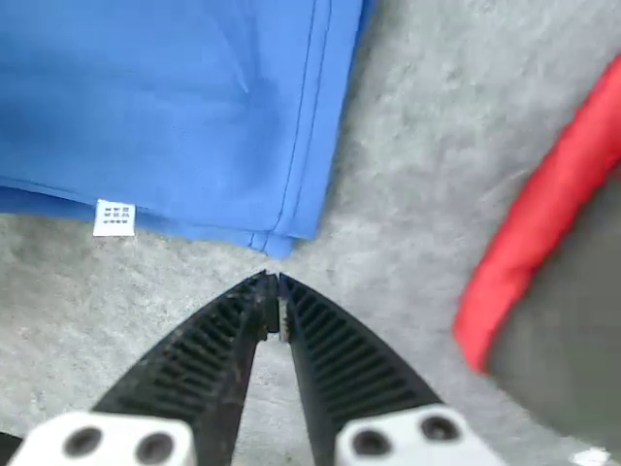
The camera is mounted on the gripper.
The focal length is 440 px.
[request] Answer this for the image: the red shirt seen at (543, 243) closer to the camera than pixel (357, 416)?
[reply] nope
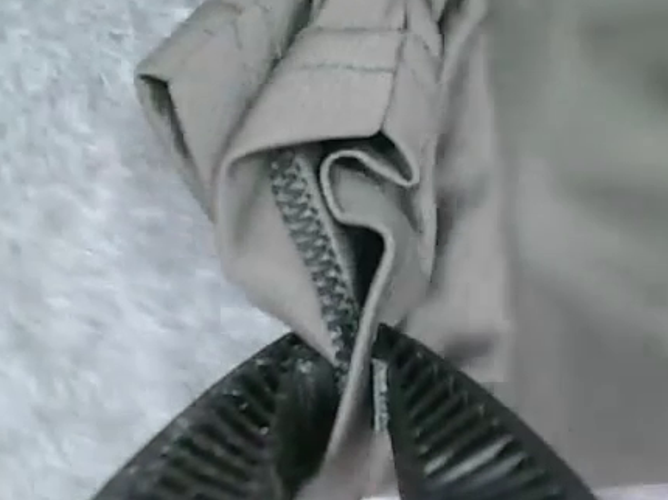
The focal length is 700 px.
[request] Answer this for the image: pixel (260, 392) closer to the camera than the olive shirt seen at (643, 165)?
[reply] yep
